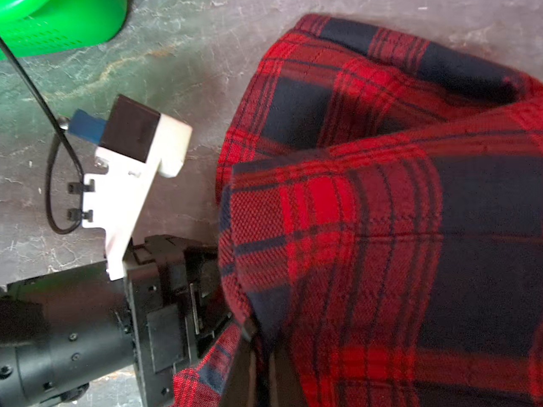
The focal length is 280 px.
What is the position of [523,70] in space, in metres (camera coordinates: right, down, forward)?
(0.179, -0.090, 0.209)

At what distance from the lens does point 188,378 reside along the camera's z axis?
8.03 inches

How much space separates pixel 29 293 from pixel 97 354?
42 mm

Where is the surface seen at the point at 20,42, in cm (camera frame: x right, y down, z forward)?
(-22.8, -13.6, 23.9)

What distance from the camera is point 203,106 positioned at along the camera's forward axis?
247 millimetres

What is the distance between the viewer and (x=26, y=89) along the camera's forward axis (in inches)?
11.04

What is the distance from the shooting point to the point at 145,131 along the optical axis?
0.156 m

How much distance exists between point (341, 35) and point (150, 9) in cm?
18.5

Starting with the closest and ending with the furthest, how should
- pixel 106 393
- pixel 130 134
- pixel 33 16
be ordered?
pixel 130 134
pixel 33 16
pixel 106 393

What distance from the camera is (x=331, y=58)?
0.213m

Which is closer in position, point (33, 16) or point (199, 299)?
point (199, 299)

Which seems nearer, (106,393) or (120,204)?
(120,204)

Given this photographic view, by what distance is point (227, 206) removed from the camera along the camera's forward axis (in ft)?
0.317

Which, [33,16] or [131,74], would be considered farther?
[131,74]

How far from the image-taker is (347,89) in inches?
8.16

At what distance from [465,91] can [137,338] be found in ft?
0.817

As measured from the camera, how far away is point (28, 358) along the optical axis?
4.79 inches

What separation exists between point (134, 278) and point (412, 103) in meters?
0.205

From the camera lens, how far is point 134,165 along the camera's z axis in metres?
0.155

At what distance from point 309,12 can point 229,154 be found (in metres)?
0.133

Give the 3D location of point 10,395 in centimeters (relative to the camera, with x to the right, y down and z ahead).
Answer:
(-11.1, 7.6, 12.0)

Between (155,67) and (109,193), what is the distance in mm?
155

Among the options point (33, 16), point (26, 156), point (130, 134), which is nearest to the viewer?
point (130, 134)
